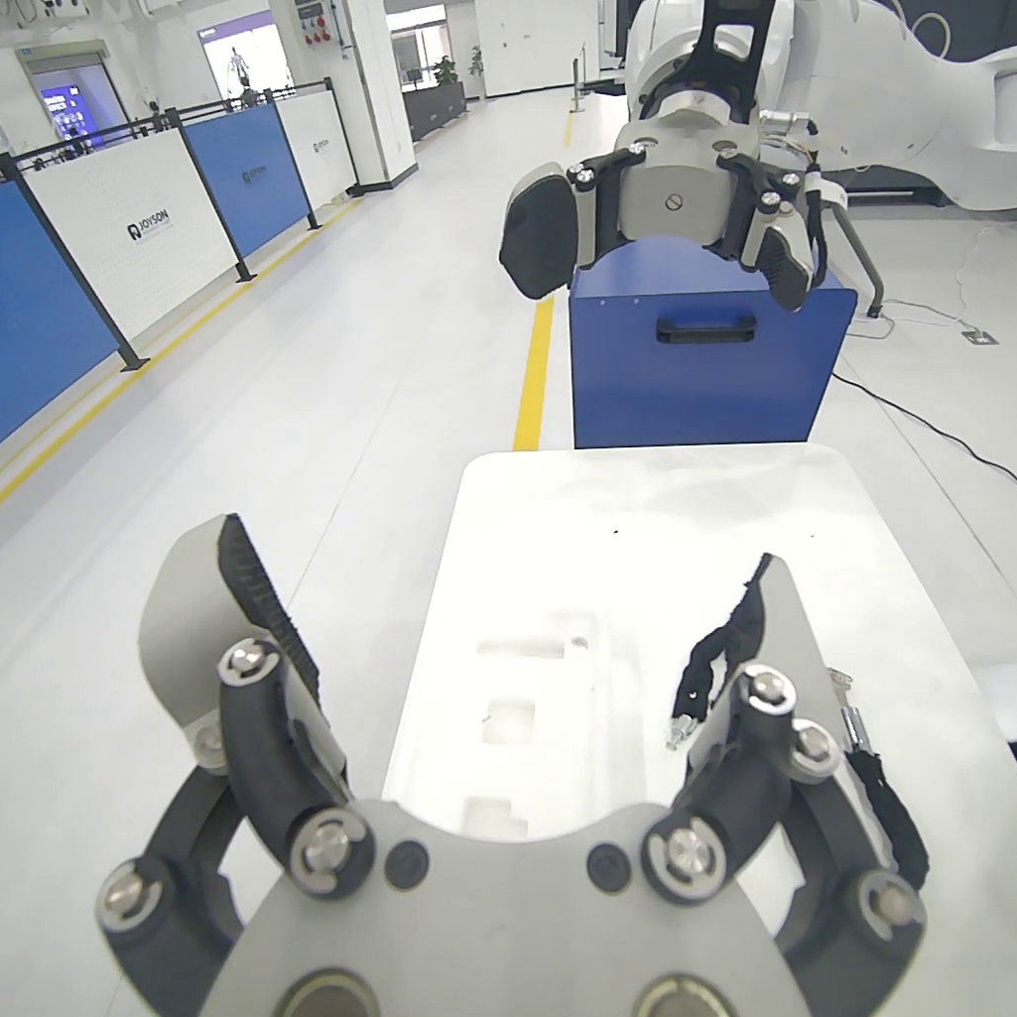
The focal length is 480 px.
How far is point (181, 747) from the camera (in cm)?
114.6
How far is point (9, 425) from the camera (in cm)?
221.2
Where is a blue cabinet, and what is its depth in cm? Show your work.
Location: (698, 367)
Edges: (570, 345), (845, 336)
Apparent size = √((845 - 570)² + (345 - 336)²) = 275 px
Actual size ≈ 40.5 cm
Distance = focal length · actual size / apparent size = 480 · 40.5 / 275 = 70.7 cm
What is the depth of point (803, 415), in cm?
77.1
